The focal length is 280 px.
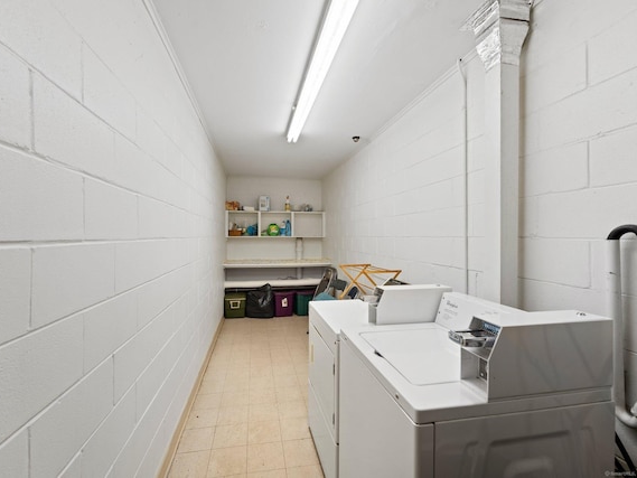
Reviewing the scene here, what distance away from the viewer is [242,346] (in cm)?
329

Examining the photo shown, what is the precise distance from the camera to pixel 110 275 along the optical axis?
3.15 feet

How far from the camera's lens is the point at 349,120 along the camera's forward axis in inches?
106

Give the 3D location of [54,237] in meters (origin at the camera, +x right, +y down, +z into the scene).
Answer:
(-0.70, 0.00, 0.69)

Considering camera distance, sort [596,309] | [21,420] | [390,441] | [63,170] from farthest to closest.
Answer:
1. [596,309]
2. [390,441]
3. [63,170]
4. [21,420]

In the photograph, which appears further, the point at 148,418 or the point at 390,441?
the point at 148,418

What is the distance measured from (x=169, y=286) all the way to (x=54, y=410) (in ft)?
3.23

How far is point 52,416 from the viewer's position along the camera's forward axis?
0.67 metres

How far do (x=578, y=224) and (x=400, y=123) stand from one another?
5.54 ft

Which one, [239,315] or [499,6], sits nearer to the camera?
[499,6]

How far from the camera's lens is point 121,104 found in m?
1.05

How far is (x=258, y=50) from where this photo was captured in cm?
167

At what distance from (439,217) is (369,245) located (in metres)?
1.23

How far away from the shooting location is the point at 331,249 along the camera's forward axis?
4696mm

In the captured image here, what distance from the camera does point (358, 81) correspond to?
2.03 metres

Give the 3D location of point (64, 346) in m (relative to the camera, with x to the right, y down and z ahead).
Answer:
(-0.70, 0.29, 0.72)

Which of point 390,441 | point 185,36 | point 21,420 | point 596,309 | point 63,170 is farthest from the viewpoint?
point 185,36

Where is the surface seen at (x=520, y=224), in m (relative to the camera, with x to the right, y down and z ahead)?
(1.03, -0.08, 1.48)

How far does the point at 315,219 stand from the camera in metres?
5.32

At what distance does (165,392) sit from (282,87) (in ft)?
7.19

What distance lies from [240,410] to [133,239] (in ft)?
5.37

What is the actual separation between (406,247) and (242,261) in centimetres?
326

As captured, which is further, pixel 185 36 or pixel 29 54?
pixel 185 36
